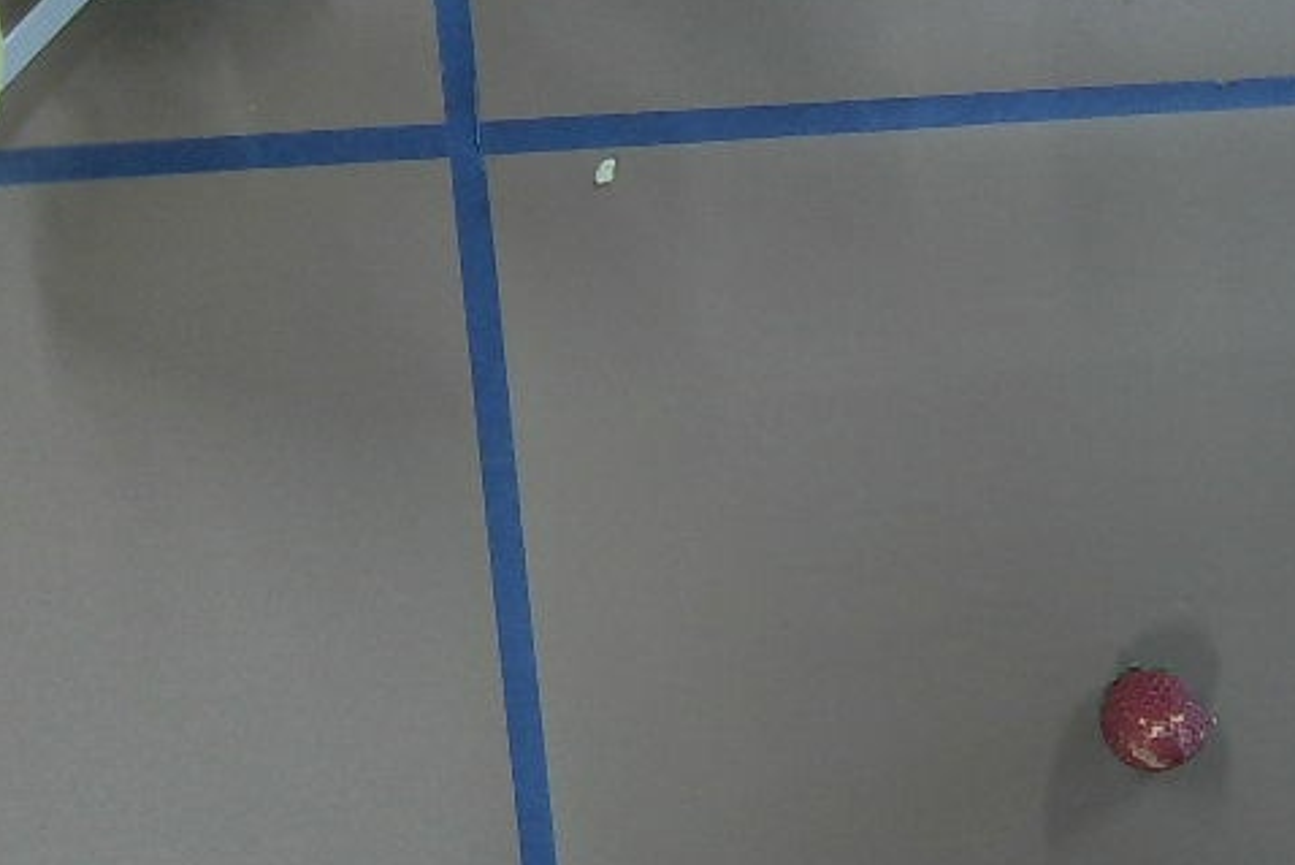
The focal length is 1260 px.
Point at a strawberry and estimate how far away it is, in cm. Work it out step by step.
Position in the image: (1155, 725)
Edges: (1114, 682), (1188, 757)
Size in pixels = √((1188 - 1114)² + (757 - 682)²) = 105 px
Actual size ≈ 3.0 cm
Distance from the camera = focal length · actual size / size in pixels = 1260 · 3.0 / 105 = 36.0 cm
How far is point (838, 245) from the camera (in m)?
0.381
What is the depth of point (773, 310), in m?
0.378
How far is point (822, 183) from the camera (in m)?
0.380
